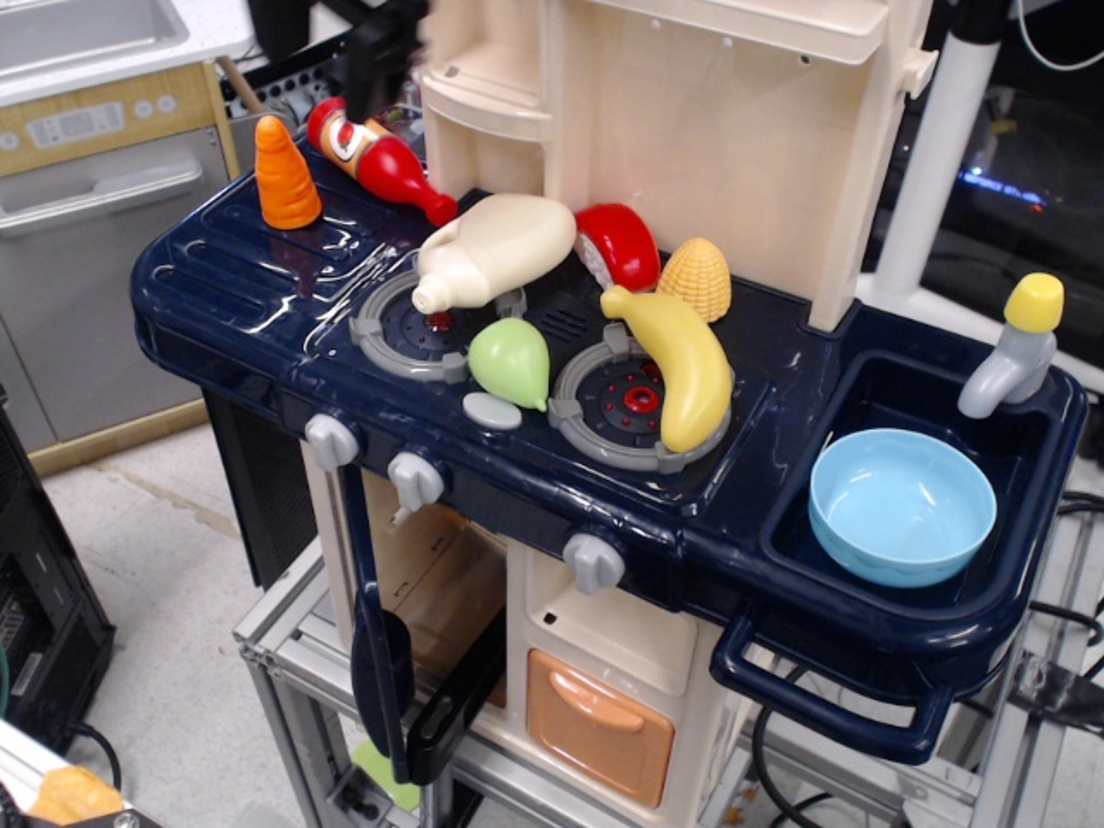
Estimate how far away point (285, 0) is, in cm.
45.0
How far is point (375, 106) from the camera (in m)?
0.452
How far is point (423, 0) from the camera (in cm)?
40.2
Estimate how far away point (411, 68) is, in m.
0.419
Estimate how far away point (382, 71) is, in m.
0.424
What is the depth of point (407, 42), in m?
0.413
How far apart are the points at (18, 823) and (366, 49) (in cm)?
29.5
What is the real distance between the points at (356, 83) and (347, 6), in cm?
3.0
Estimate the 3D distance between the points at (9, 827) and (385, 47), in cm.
30.0
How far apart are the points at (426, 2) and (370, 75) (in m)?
0.039
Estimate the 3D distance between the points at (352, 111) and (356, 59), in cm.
2.9
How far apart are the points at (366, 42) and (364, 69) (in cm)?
1.3
